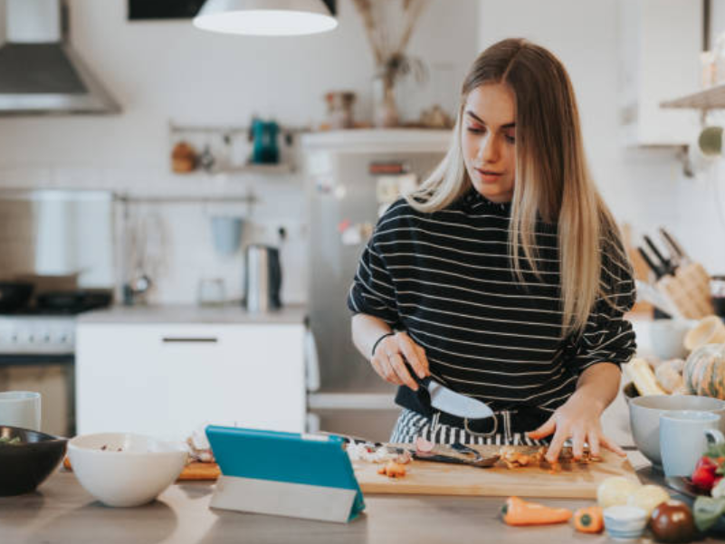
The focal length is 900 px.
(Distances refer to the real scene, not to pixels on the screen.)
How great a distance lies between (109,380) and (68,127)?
4.70 ft

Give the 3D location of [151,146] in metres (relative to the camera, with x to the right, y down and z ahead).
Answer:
(-1.05, -0.63, 4.48)

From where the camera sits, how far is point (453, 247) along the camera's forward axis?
1.70 metres

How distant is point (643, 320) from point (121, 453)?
244cm

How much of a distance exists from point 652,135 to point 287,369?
1.74 metres

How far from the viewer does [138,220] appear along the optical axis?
4.49 metres

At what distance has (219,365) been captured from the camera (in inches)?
149

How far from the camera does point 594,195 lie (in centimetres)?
164

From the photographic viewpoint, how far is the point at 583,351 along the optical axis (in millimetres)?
1684

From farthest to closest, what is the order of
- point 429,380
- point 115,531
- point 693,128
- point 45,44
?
point 45,44 → point 693,128 → point 429,380 → point 115,531

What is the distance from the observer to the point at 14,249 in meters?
4.56

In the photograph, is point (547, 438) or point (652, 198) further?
point (652, 198)

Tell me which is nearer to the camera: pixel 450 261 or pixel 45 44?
pixel 450 261

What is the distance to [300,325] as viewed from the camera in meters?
3.75

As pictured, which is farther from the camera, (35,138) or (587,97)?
(35,138)

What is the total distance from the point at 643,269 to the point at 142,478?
2922 mm

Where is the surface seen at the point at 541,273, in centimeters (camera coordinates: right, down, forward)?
(33, 0, 166)

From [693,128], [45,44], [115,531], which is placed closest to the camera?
[115,531]

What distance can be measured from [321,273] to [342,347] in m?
0.34

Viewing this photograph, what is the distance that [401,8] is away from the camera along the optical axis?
4.33 metres

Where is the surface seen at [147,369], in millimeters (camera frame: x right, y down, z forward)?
(-908, 414, 3808)

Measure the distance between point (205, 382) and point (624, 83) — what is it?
212 centimetres

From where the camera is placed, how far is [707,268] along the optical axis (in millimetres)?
3434
